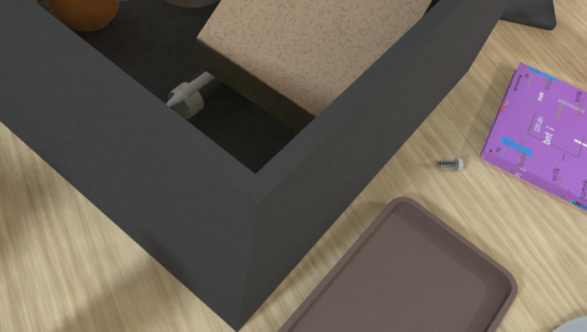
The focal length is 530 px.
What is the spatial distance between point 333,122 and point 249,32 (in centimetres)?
13.4

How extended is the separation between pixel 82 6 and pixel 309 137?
362mm

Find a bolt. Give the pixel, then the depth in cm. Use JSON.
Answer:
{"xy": [454, 164], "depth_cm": 53.2}

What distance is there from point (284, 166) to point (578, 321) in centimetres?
34.1

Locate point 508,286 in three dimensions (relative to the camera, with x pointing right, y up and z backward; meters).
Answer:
(0.190, -0.107, -0.468)

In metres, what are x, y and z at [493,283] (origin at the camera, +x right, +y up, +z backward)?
(0.179, -0.105, -0.475)

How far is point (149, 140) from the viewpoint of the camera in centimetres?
27.8

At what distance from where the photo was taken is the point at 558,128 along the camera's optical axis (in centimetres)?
57.1

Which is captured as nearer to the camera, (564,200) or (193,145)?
(193,145)

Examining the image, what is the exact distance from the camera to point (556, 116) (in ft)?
1.903

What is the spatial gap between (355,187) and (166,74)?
0.778ft

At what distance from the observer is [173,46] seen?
575 mm

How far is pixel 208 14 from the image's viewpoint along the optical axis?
0.607 metres

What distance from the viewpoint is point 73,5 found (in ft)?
1.694

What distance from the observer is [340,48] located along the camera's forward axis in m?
0.391

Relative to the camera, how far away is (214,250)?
0.327m

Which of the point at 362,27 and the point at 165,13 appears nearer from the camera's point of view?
the point at 362,27

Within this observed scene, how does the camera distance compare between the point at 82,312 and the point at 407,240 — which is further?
the point at 407,240
